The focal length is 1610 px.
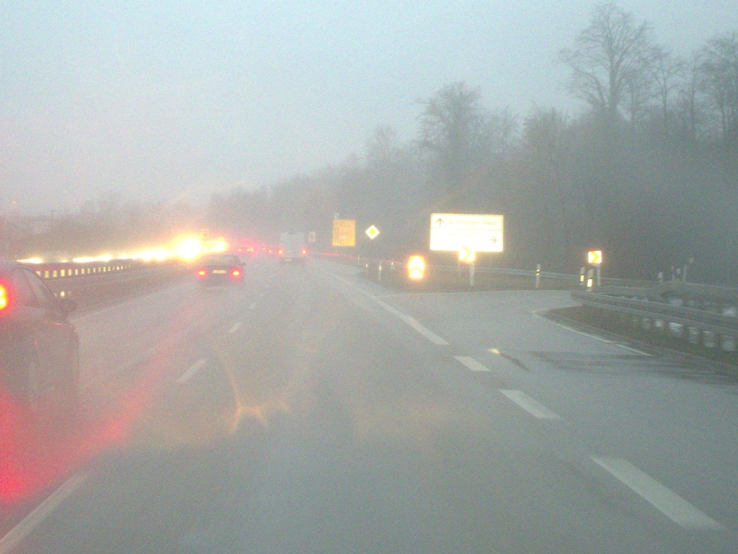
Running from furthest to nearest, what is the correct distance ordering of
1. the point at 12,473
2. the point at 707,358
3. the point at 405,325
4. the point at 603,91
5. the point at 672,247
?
the point at 672,247 → the point at 603,91 → the point at 405,325 → the point at 707,358 → the point at 12,473

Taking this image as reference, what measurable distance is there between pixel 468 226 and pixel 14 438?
181 ft

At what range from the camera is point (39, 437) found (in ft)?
40.9

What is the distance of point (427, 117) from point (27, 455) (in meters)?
55.2

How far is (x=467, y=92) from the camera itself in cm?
6670

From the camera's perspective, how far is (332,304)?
67303mm

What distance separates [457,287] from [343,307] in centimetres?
433

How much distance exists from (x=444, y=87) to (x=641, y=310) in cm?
1366

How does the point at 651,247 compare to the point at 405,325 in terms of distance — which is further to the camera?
the point at 651,247

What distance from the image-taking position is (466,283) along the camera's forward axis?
6330cm

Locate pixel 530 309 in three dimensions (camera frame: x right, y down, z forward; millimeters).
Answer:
(6656, 1319, 66832)

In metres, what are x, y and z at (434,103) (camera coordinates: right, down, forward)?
(2.70, -7.15, 66.80)

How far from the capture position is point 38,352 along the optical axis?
12609mm

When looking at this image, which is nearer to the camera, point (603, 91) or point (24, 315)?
point (24, 315)

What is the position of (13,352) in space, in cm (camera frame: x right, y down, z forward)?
(-277, 59, 1257)

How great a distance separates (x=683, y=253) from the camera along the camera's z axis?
7126 cm

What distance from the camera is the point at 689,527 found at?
9259 mm

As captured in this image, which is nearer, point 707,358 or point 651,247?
point 707,358

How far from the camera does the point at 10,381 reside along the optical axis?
1267 cm

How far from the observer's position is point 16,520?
353 inches

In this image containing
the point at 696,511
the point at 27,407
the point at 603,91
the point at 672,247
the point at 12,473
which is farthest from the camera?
the point at 672,247

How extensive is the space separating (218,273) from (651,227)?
892 inches

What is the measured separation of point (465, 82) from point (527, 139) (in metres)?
3.48
